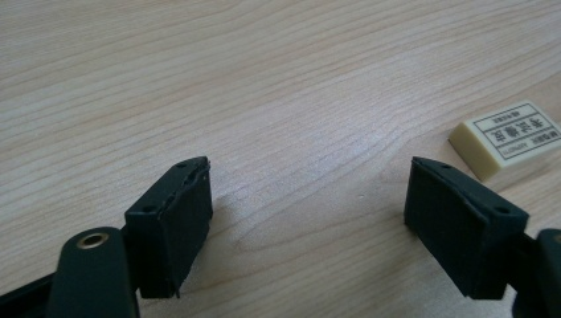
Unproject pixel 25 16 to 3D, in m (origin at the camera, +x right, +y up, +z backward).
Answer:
(-0.146, 0.082, -0.164)

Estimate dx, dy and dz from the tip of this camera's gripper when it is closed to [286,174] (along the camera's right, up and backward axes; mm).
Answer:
(-7, 1, -2)

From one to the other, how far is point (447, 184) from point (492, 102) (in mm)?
87

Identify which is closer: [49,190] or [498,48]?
[49,190]

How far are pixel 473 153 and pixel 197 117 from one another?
0.376 ft

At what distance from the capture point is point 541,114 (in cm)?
11.2

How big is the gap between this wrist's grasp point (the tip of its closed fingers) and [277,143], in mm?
20

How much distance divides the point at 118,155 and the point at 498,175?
0.151 metres

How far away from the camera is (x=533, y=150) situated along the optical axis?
0.105 m

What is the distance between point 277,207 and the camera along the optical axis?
109 mm

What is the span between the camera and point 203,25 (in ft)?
0.522

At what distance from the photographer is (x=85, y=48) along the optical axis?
0.151m

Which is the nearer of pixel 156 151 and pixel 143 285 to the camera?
pixel 143 285

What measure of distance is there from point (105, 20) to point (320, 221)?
0.535 feet

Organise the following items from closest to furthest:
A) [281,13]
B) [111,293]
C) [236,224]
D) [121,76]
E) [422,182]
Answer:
[111,293] → [422,182] → [236,224] → [121,76] → [281,13]

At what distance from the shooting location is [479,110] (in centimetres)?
13.0

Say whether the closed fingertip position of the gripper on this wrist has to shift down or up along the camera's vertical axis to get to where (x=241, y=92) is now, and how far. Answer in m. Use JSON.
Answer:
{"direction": "up", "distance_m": 0.039}

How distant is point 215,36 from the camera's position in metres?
0.155

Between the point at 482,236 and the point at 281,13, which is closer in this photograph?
the point at 482,236

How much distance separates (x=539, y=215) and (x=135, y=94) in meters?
0.175

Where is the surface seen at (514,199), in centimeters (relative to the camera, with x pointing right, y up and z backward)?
(9.0, -1.5, -10.9)

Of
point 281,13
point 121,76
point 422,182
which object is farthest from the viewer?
point 281,13

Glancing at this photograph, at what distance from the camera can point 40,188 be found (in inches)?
4.44

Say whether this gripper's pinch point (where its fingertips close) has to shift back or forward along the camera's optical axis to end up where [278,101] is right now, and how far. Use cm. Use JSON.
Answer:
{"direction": "forward", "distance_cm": 1.9}

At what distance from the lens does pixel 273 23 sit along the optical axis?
16.0 centimetres

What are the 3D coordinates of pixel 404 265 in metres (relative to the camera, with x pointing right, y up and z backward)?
(0.043, -0.037, -0.098)

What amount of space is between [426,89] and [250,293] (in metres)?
0.118
